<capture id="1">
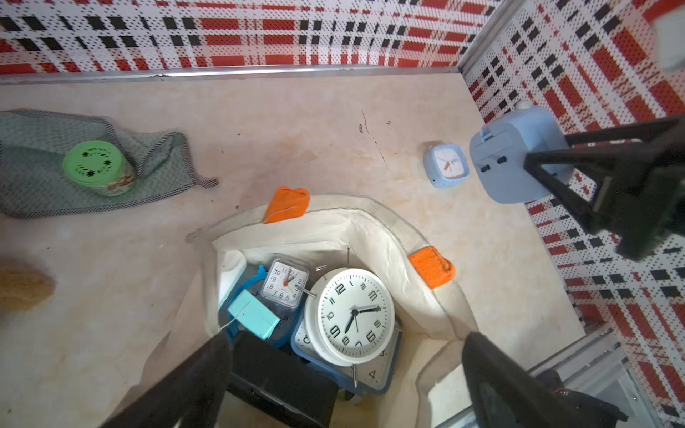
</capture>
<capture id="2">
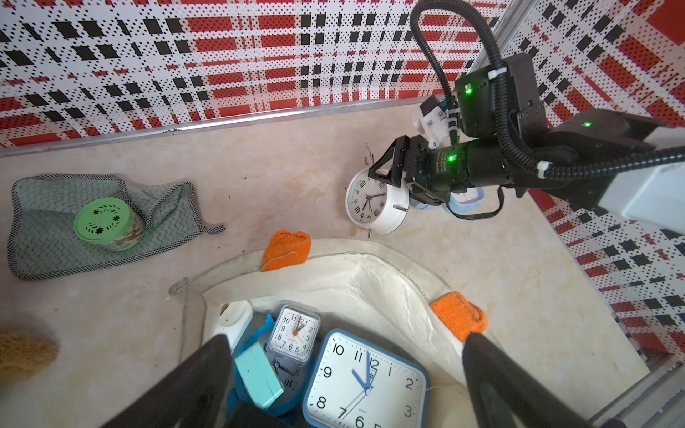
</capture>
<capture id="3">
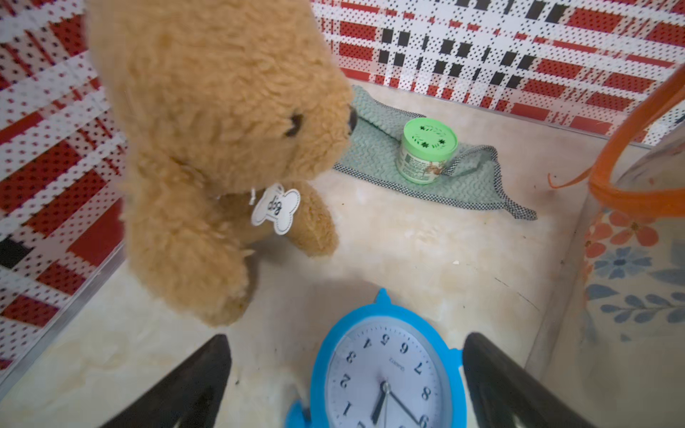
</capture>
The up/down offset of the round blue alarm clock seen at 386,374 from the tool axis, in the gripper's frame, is 0.096m down.
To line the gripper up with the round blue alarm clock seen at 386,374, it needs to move 0.030m right.
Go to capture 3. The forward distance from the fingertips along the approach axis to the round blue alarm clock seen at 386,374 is 0.047m.
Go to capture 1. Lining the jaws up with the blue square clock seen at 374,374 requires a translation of 0.039m right and 0.244m down.
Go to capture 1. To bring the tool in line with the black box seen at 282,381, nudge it left.
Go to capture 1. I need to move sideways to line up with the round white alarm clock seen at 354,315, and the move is 0.010m right.
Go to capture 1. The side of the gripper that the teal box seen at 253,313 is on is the left.
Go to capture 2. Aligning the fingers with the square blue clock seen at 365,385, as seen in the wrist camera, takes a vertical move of 0.231m down.
